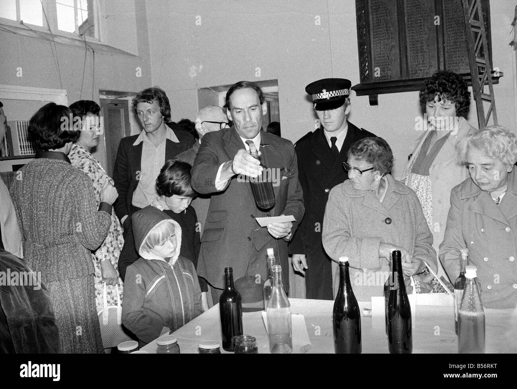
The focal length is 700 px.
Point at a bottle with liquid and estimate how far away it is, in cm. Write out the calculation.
Pixel: (399, 312)
Opposite edges: (397, 249), (401, 353)
Apparent span = √((401 - 397)² + (353 - 249)²) = 104 px
True span ≈ 34.0 cm
Distance = focal length · true span / apparent span = 700 · 34.0 / 104 = 228.8 cm
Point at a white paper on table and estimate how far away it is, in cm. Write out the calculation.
Pixel: (296, 331)
Opposite edges: (262, 311), (311, 346)
Apparent span = √((311 - 262)² + (346 - 311)²) = 60 px
True span ≈ 20.6 cm
Distance = focal length · true span / apparent span = 700 · 20.6 / 60 = 240.3 cm
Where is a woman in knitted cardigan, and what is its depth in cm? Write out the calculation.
Pixel: (62, 227)
Opposite edges: (46, 105), (81, 351)
Apparent span = √((81 - 46)² + (351 - 105)²) = 248 px
True span ≈ 103.1 cm
Distance = focal length · true span / apparent span = 700 · 103.1 / 248 = 291.0 cm
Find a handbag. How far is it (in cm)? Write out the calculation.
Pixel: (111, 321)
Opposite edges: (105, 282), (113, 347)
Apparent span = √((113 - 105)² + (347 - 282)²) = 65 px
True span ≈ 30.9 cm
Distance = focal length · true span / apparent span = 700 · 30.9 / 65 = 332.8 cm
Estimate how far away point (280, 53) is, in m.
3.380
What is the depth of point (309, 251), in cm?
343.6
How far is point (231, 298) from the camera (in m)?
2.367
